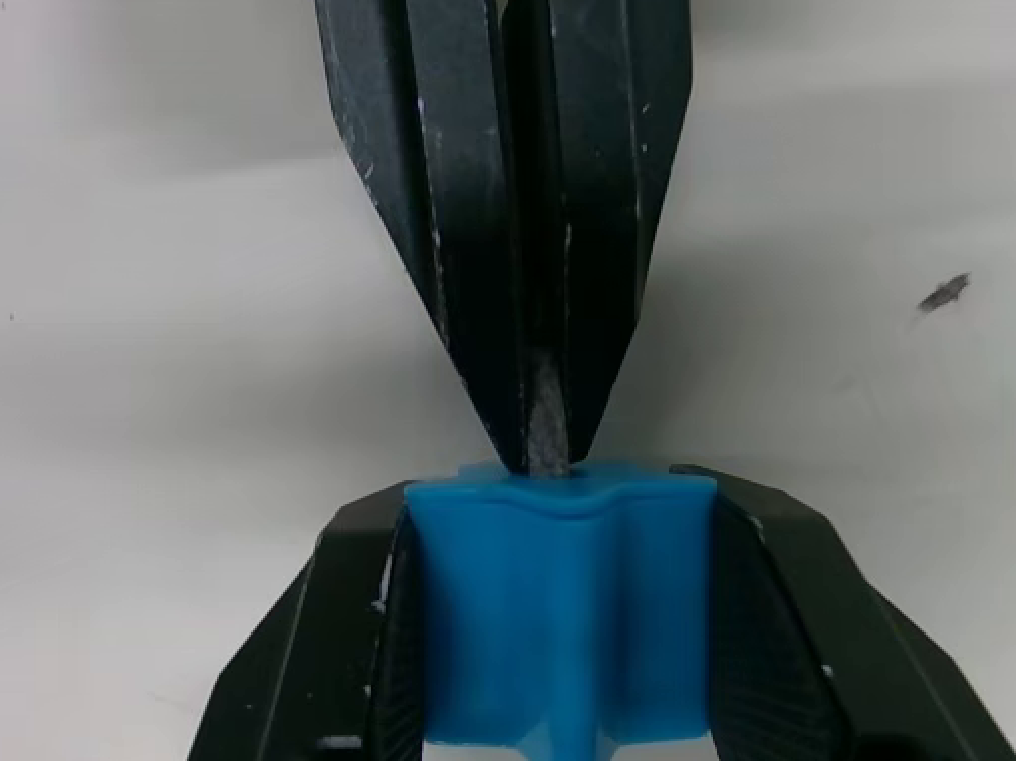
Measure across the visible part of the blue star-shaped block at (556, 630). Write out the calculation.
Real size ≈ 2.9 cm
Edges: (427, 635), (708, 625)
Apparent size = √((708 − 427)² + (635 − 625)²) = 281 px
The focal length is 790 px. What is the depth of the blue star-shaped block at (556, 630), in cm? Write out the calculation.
Depth = focal length × real size / apparent size = 790 × 2.9 / 281 = 8.2 cm
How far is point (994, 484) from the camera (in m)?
0.104
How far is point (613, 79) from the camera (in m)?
0.071
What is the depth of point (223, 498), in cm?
10.4
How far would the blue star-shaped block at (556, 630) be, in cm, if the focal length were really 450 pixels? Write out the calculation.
Depth = focal length × real size / apparent size = 450 × 2.9 / 281 = 4.6 cm
